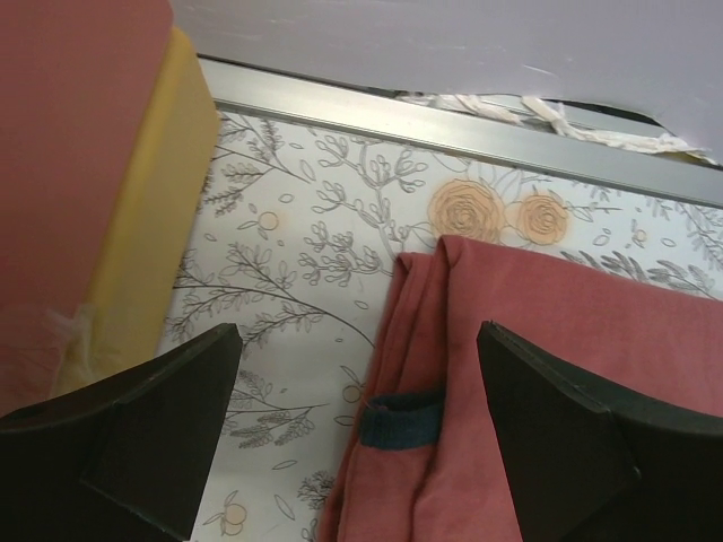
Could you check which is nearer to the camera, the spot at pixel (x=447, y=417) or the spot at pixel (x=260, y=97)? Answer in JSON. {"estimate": "spot at pixel (x=447, y=417)"}
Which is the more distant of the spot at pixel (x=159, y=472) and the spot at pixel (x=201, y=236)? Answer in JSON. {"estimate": "spot at pixel (x=201, y=236)"}
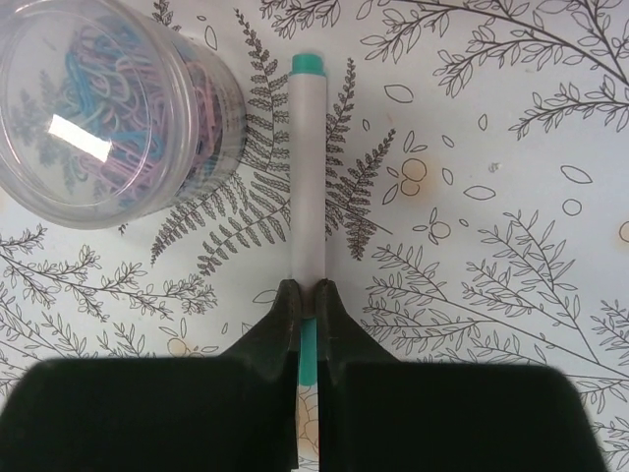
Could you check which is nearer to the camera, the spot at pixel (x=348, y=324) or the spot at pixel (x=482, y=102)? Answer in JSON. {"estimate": "spot at pixel (x=348, y=324)"}
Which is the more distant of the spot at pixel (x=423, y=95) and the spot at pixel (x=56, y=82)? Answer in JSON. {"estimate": "spot at pixel (x=423, y=95)"}
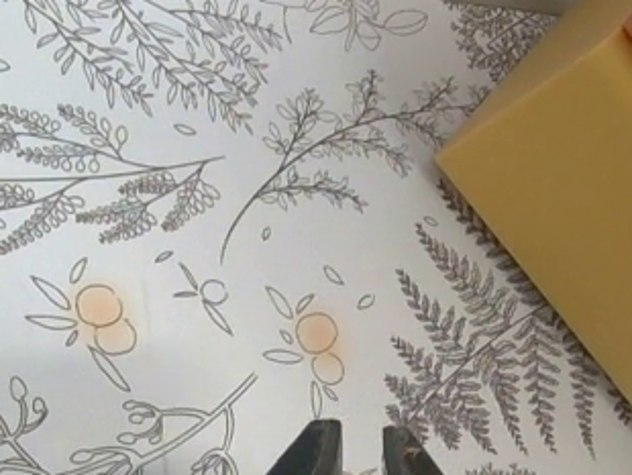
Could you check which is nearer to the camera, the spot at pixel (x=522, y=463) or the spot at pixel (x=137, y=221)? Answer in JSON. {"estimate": "spot at pixel (x=137, y=221)"}
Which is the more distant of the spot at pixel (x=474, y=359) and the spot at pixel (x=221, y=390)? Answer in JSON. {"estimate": "spot at pixel (x=474, y=359)"}
